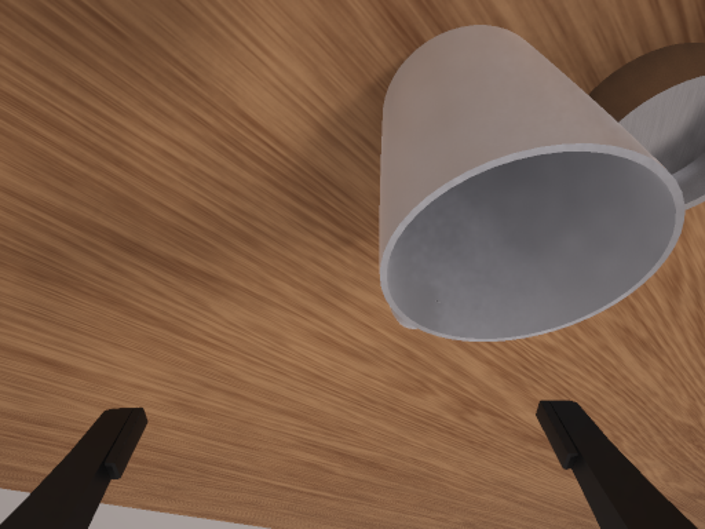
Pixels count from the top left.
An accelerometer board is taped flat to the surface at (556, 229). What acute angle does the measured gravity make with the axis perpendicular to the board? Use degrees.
85

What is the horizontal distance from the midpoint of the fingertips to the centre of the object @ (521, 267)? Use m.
0.055

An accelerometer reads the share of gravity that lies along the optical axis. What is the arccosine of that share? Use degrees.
49

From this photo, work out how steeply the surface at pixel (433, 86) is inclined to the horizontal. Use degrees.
85

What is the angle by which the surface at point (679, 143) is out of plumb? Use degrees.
90

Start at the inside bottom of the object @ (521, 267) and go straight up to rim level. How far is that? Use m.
0.089

